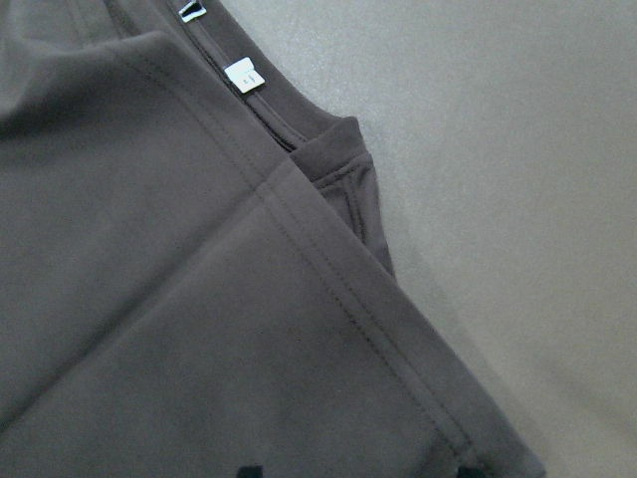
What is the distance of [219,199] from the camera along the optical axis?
198 millimetres

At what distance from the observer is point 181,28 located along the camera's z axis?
23.7cm

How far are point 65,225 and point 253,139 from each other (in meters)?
0.095

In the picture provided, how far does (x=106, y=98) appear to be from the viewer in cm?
22.0

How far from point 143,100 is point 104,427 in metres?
0.145

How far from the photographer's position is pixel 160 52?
0.209 m

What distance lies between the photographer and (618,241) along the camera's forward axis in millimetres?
165

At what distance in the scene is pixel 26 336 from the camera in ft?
0.640

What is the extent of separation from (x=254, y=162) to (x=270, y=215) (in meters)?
0.025

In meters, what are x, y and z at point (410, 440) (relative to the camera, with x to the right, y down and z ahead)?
(0.031, 0.069, 0.156)

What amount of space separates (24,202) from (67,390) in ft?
0.308

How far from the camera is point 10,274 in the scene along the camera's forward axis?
207 mm

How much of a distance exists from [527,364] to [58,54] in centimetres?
23.9

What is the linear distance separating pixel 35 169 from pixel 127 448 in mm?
140

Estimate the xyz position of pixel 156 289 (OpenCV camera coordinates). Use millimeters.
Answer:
(-68, 22, 191)

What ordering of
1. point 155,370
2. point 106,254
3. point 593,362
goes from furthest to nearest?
point 106,254
point 155,370
point 593,362

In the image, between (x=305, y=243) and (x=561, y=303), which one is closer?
(x=561, y=303)

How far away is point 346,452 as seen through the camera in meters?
0.158

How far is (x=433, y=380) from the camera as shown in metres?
0.161

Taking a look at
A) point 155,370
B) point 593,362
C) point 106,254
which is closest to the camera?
point 593,362

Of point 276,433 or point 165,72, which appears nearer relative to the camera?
point 276,433

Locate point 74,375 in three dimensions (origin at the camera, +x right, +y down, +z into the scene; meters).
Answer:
(-0.099, 0.056, 0.186)

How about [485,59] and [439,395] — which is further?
[485,59]
